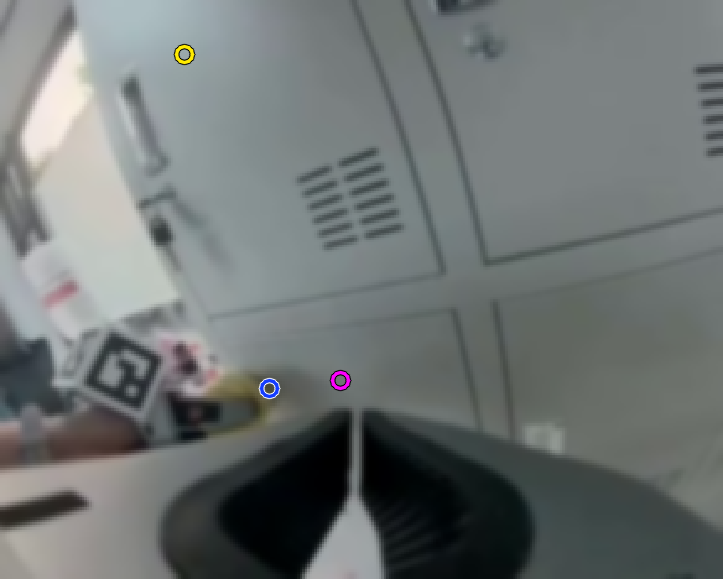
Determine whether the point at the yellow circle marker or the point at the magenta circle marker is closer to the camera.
point at the yellow circle marker
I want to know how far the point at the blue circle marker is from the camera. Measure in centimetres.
34.6
